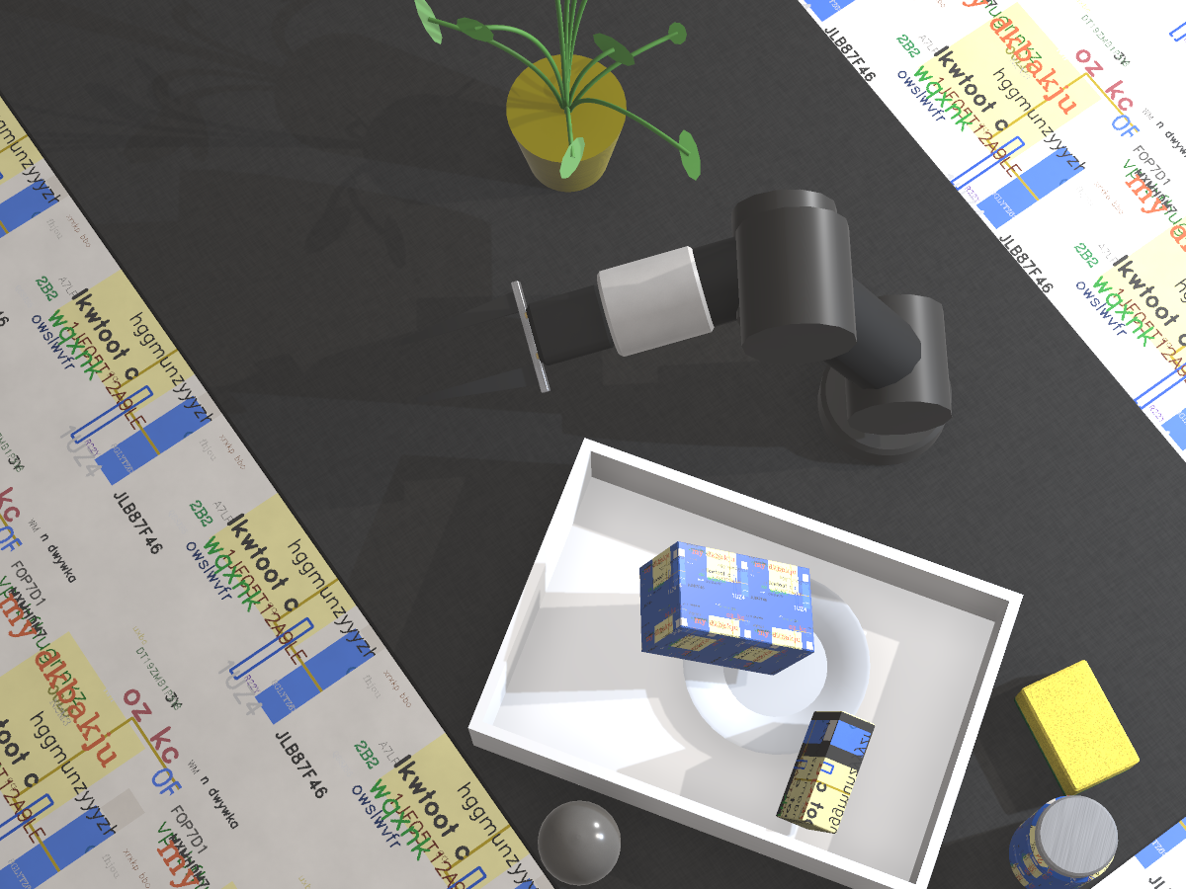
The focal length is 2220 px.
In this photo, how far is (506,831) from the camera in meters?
2.465

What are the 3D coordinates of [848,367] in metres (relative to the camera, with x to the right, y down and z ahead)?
(0.200, -0.060, 1.741)

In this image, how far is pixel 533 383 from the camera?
1.802 metres

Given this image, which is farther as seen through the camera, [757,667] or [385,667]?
[385,667]

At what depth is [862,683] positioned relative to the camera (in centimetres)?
183.1

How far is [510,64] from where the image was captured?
2034mm

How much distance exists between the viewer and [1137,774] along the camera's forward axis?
1826 mm

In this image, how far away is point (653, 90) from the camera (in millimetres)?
2025

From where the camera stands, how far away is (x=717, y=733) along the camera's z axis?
6.026ft

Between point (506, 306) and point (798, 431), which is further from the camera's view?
point (798, 431)

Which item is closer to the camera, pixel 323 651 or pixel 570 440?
pixel 570 440

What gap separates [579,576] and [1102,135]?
1165 mm

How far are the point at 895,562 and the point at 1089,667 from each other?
7.12 inches

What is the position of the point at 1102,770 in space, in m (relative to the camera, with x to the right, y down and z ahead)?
(0.410, 0.263, 1.788)

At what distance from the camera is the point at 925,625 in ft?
6.115

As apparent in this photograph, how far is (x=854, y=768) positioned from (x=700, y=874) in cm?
16.4

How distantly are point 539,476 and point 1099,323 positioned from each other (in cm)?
99.7

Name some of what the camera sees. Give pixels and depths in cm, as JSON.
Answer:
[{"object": "ball", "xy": [579, 843], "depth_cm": 174.7}, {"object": "box", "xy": [725, 608], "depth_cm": 175.4}]
